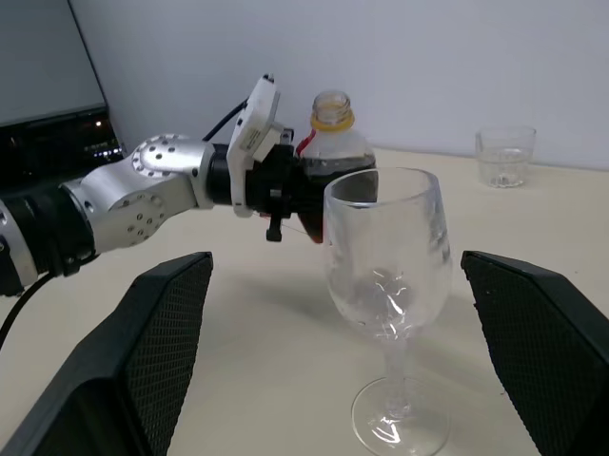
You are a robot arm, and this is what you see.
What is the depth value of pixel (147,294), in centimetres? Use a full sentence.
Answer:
From the viewpoint of this photo, pixel (147,294) is 7 cm away.
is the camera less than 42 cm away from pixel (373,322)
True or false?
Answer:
true
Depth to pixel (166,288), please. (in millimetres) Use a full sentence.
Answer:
The camera sees pixel (166,288) at a depth of 72 mm.
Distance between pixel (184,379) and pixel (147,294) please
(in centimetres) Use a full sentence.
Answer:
The distance from pixel (184,379) to pixel (147,294) is 2 cm.
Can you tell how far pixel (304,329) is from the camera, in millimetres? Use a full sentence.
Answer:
From the lens, pixel (304,329) is about 365 mm away.
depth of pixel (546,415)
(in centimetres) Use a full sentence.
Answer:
The range from the camera to pixel (546,415) is 7 cm.
